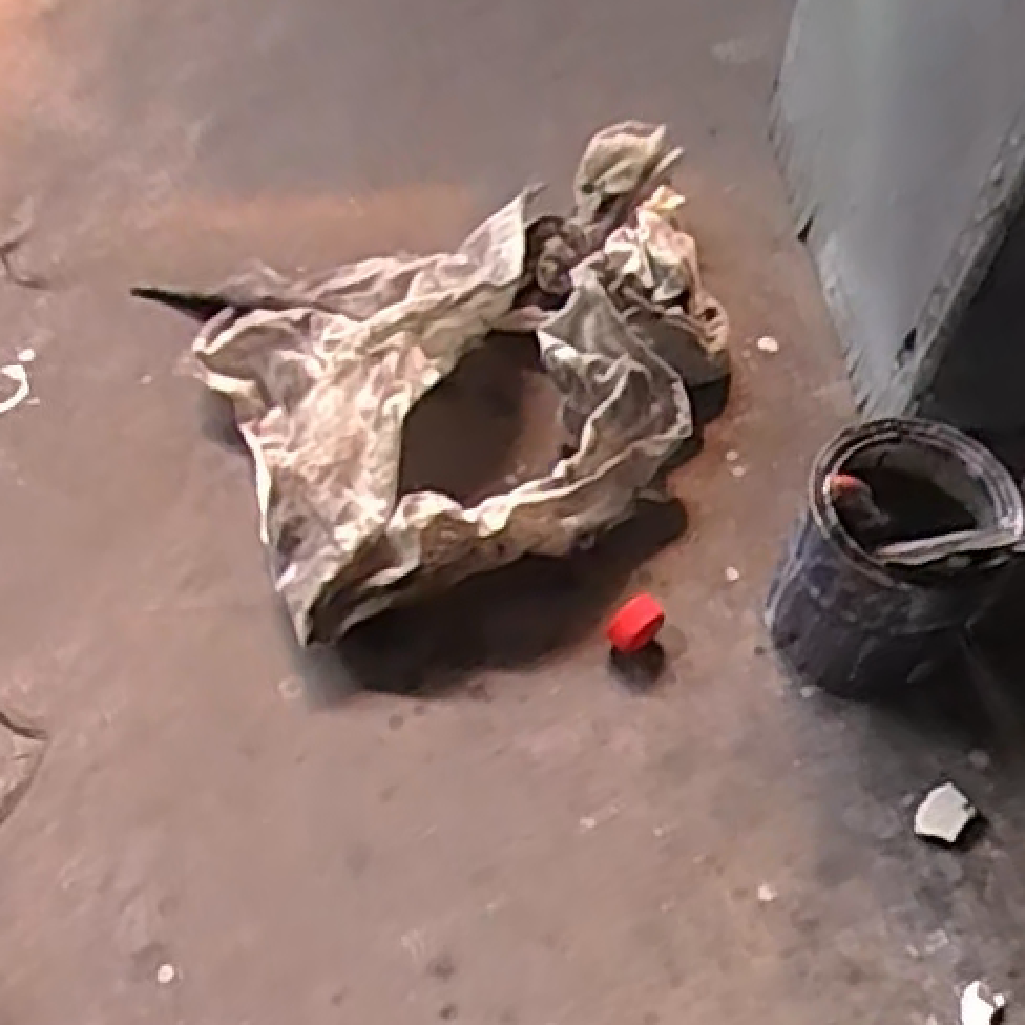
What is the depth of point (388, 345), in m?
0.742
